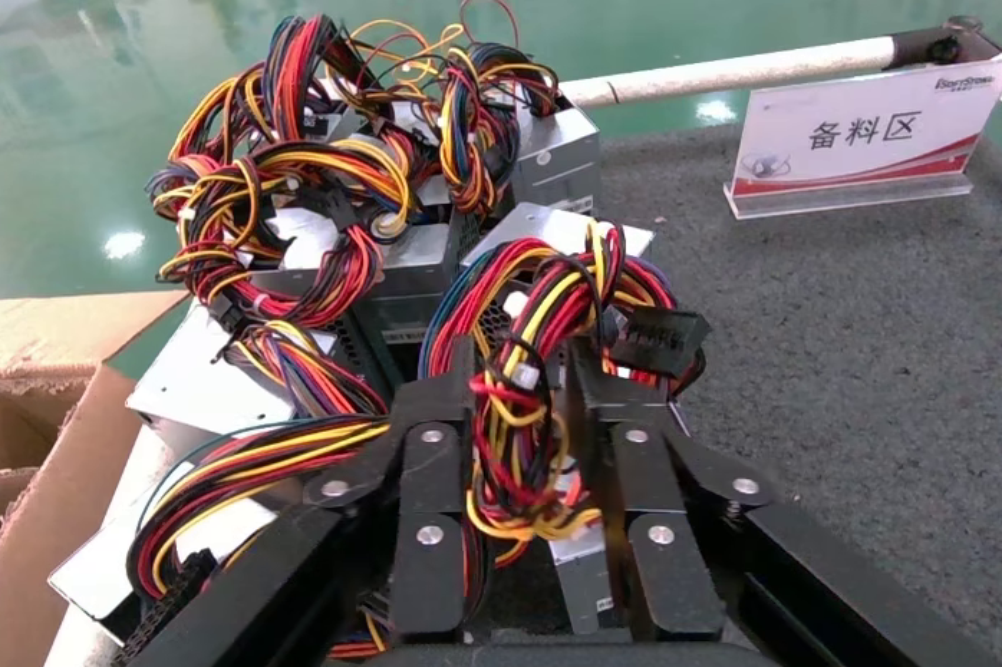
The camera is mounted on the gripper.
<question>How long would the white sign at (879, 128) be if I held it up to a ruler? A rough figure will do.</question>
<answer>0.19 meters.</answer>
